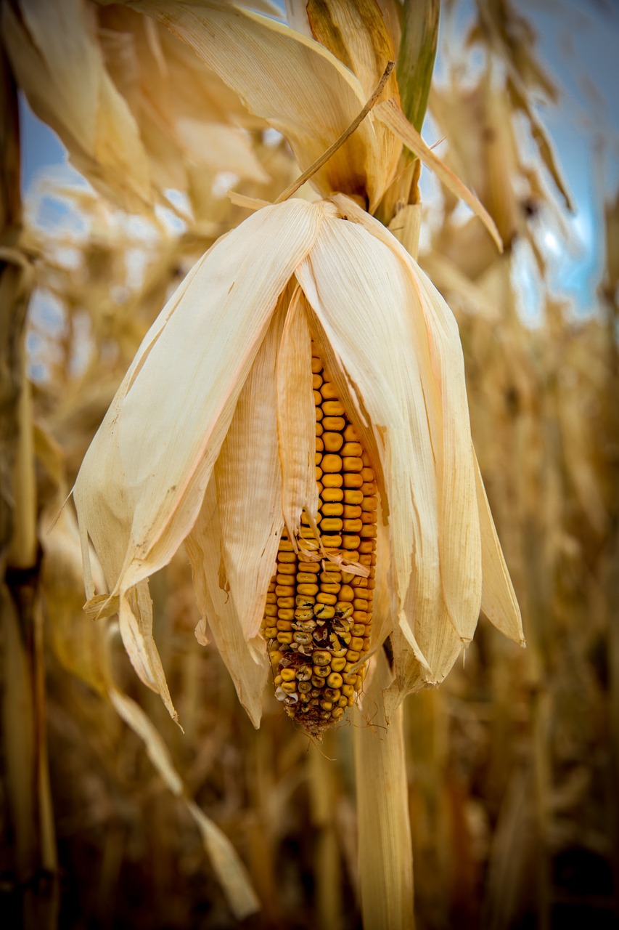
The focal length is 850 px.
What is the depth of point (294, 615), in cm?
31.8
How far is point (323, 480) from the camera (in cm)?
31.8
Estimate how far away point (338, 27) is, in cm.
32.4
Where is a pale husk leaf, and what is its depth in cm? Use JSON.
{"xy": [182, 412], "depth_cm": 30.1}
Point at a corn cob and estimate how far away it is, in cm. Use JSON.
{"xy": [324, 583], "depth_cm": 31.3}
